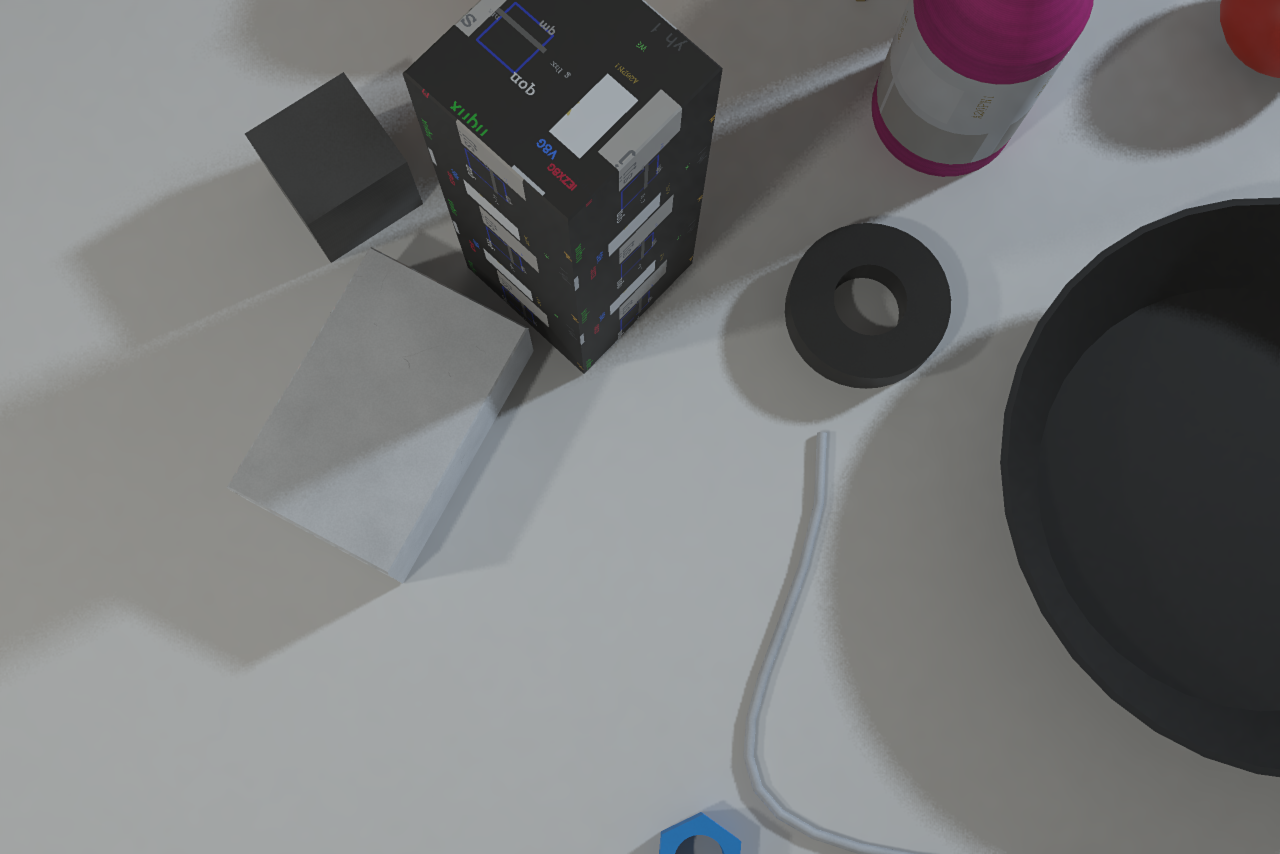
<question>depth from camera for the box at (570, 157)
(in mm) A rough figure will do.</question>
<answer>435</answer>
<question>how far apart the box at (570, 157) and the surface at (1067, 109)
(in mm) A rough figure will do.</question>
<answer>313</answer>
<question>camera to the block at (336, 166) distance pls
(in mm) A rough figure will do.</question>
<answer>587</answer>
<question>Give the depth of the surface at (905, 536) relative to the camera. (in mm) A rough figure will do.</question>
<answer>608</answer>
